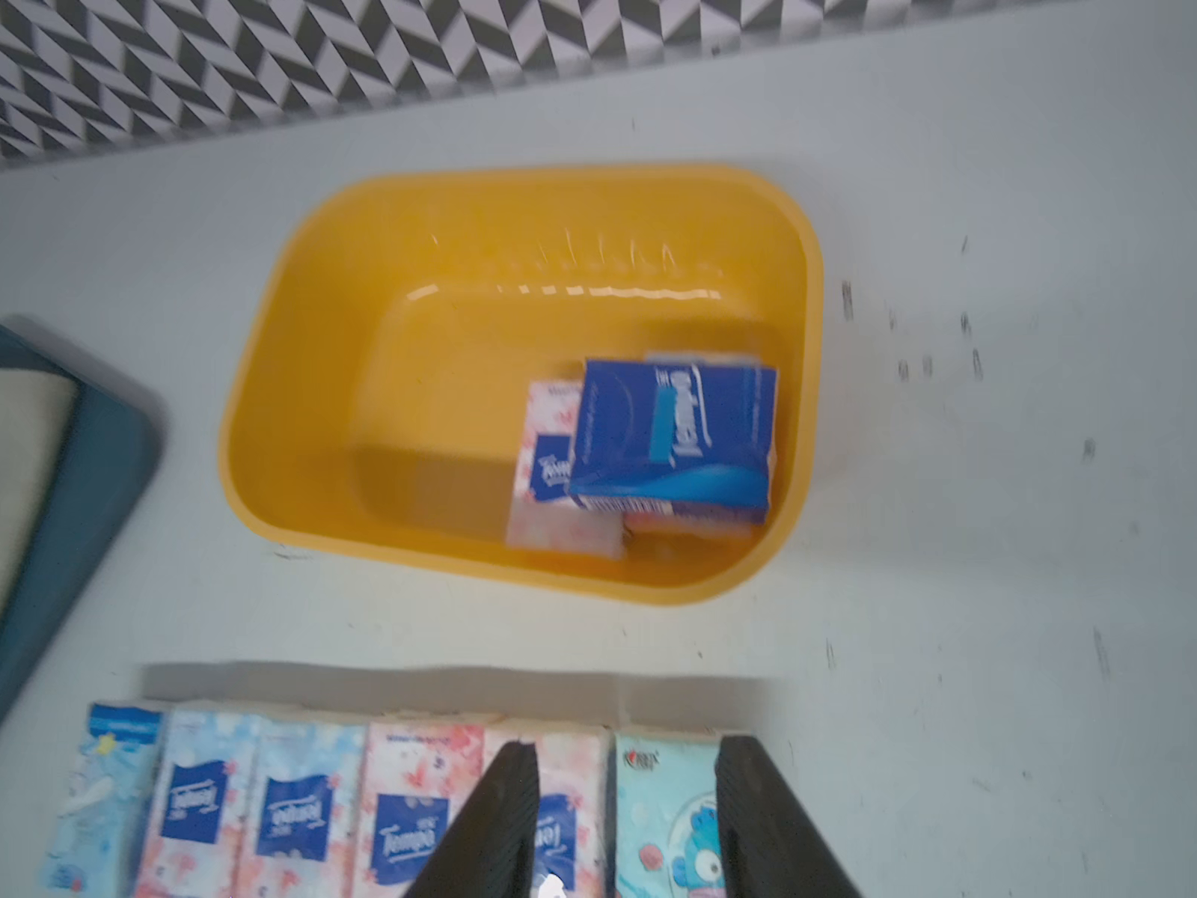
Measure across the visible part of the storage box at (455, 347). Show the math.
True size: about 24.0 cm
Opposite edges: (258, 315), (816, 406)
Size in pixels = sqrt((816 - 258)^2 + (406 - 315)^2) = 565 px
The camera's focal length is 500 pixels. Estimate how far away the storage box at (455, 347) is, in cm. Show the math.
Depth = focal length * true size / size in pixels = 500 * 24.0 / 565 = 21.2 cm
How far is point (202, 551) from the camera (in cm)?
28.1
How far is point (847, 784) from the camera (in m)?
0.195
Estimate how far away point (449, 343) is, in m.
0.277
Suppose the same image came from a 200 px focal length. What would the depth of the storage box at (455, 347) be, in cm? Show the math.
Depth = focal length * true size / size in pixels = 200 * 24.0 / 565 = 8.5 cm
